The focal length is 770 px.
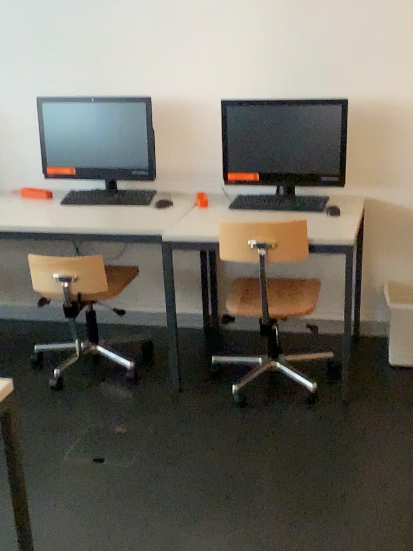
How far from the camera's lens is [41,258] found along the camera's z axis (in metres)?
3.80

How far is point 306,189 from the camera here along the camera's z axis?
3.65 m

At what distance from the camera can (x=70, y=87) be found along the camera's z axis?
13.1 ft

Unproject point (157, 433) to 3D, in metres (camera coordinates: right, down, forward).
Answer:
(-0.20, 0.64, 3.14)

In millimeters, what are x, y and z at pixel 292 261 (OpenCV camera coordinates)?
(358, -55, 3239)

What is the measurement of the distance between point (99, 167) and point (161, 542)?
2081 millimetres

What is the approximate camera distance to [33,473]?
2.85 m

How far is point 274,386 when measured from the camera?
11.2 feet

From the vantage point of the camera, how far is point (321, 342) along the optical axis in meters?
3.80

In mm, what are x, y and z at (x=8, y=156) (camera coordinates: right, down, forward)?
(-1040, -622, 4179)

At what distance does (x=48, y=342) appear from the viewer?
13.6 feet

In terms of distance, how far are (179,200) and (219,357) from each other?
81cm

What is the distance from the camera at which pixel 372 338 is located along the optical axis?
399cm

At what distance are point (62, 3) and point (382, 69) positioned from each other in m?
1.58

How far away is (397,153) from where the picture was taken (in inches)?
147

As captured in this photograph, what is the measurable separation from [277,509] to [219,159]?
1880 millimetres
